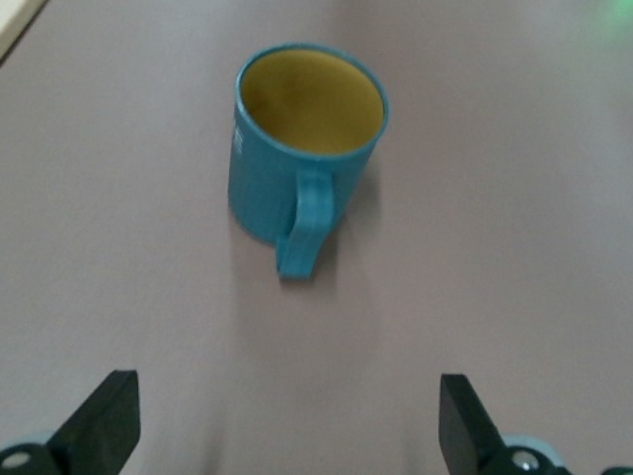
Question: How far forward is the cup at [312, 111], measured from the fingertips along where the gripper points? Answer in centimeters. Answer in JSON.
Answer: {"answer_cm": 14.9}

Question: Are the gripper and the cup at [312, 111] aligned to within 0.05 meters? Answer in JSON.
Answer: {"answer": false}

